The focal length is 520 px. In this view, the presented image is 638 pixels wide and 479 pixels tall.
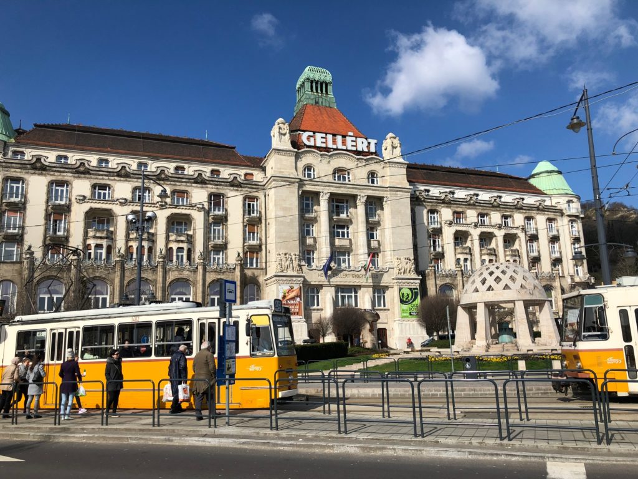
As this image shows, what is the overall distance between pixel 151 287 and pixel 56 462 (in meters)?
44.8

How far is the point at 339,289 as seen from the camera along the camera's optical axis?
2304 inches

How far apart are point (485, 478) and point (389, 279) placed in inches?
2082

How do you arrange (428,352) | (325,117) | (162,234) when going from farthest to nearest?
(325,117) → (162,234) → (428,352)

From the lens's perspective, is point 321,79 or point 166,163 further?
point 321,79

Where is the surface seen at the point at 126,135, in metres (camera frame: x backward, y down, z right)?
(-62.12, -12.58, -23.24)

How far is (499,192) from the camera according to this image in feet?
252

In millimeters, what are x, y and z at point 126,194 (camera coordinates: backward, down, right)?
(-56438, -4878, -21117)

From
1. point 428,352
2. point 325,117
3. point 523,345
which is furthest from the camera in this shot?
point 325,117

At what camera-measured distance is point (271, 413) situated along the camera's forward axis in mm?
11875

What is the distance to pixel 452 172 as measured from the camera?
77.3m

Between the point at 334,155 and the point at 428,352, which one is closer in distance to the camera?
the point at 428,352

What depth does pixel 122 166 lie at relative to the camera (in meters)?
56.5

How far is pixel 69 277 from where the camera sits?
49.4m

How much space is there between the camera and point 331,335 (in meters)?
53.6

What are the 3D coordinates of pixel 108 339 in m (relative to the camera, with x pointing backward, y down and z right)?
(-17.66, 3.43, -7.20)

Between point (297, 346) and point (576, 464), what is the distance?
32055 mm

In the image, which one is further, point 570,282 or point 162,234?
point 570,282

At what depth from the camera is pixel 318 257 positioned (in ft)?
196

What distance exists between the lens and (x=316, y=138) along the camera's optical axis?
6234cm

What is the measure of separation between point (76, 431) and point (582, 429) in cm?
1165

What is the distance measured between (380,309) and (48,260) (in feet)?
116

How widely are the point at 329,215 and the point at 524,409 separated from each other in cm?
4885
